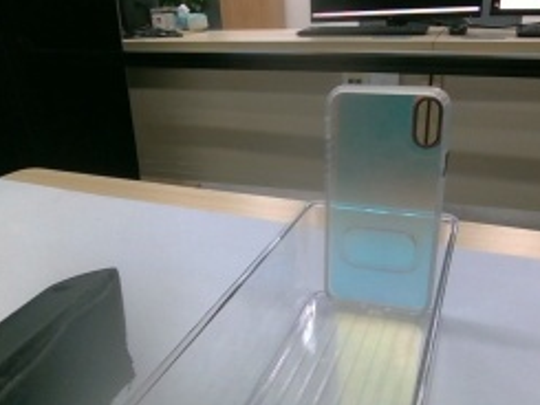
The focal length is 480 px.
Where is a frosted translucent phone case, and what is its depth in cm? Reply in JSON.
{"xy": [386, 119], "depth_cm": 28.1}
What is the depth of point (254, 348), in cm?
26.0
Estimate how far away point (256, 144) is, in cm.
164.0
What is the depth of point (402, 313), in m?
0.327
